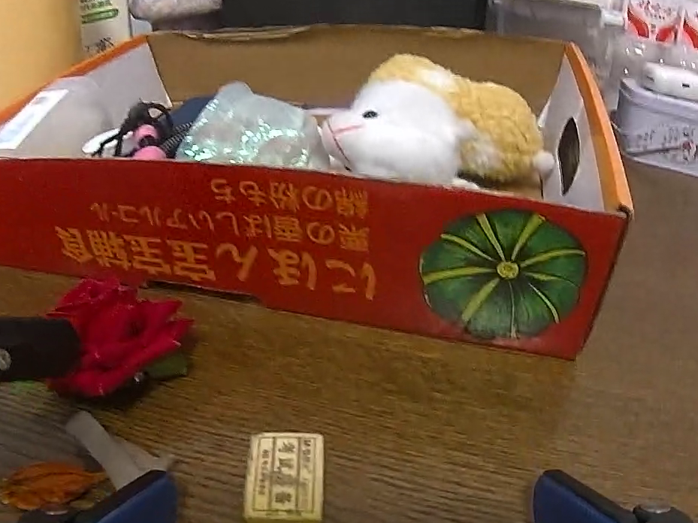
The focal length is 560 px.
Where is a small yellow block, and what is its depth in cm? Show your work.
Position in the image: (285, 471)
Edges: (246, 485), (323, 486)
Apparent size = √((323 − 246)² + (486 − 485)²) = 77 px
Physical size ≈ 2.1 cm
Depth = focal length × physical size ÷ apparent size = 560 × 2.1 ÷ 77 = 15.3 cm
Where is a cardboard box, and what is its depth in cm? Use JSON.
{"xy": [490, 267], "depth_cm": 19.1}
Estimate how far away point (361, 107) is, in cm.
24.0
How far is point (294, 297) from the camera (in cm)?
22.7
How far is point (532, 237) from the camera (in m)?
0.178
